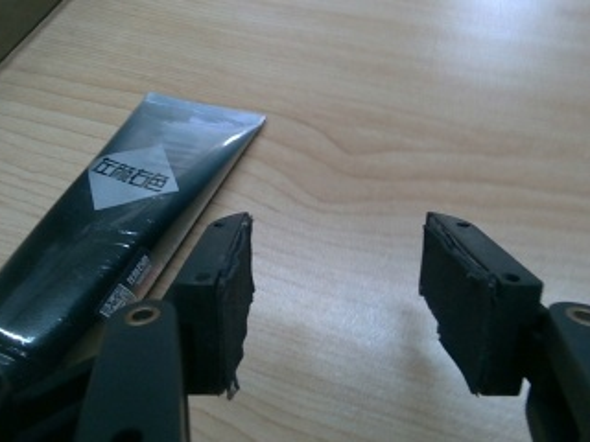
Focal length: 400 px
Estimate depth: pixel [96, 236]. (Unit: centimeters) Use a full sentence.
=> The distance between the lens and pixel [96, 236] is 13.4 cm.
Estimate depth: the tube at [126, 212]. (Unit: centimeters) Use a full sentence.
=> The distance between the lens and the tube at [126, 212] is 14.0 cm.
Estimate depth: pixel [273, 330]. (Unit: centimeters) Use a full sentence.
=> The distance between the lens and pixel [273, 330] is 13.7 cm.
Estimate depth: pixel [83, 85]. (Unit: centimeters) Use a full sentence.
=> The distance between the lens and pixel [83, 85] is 21.2 cm.
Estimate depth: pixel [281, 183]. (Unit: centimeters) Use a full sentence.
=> The distance between the lens and pixel [281, 183] is 16.5 cm.
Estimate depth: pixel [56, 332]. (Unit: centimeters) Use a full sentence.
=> The distance between the lens and pixel [56, 332] is 11.8 cm.
